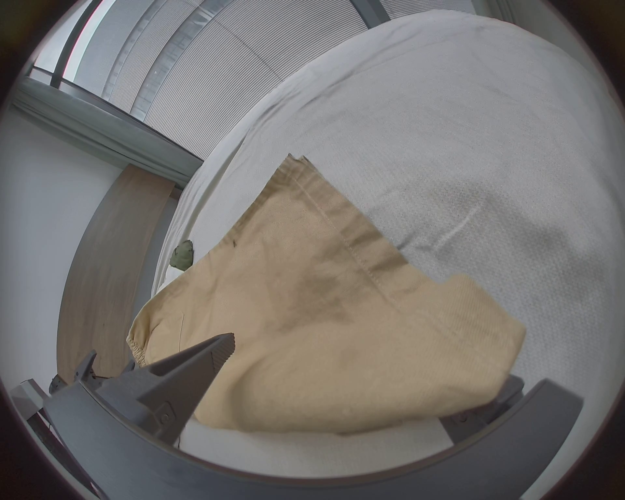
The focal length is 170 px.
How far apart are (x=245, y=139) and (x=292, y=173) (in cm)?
35.8

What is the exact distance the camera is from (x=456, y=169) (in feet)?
0.276

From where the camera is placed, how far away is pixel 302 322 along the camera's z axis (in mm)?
110

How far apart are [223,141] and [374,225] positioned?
3.280 feet

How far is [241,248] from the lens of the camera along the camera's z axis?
19.3cm

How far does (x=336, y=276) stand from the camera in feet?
0.356

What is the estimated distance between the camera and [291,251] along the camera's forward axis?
139 mm

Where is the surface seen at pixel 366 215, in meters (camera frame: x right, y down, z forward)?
(0.039, -0.026, 0.117)

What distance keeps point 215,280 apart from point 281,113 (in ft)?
1.244

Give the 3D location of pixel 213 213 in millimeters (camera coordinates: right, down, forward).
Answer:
(-217, -82, 334)

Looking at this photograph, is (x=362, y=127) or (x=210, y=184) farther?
(x=210, y=184)

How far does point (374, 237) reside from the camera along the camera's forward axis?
0.105 metres

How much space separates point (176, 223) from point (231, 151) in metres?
0.546

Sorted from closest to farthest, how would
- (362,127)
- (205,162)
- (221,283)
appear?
(362,127) < (221,283) < (205,162)

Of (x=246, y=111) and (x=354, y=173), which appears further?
(x=246, y=111)

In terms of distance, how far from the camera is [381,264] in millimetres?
97

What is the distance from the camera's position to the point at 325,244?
122 mm

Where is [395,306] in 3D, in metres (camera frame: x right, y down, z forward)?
(0.045, 0.030, 0.084)

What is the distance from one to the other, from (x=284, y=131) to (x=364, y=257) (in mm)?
278

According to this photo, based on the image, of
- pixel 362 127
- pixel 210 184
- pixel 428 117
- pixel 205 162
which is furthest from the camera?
pixel 205 162

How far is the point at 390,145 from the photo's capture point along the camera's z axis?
0.402ft

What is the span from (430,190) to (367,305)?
84 mm

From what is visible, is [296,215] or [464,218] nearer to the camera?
[464,218]
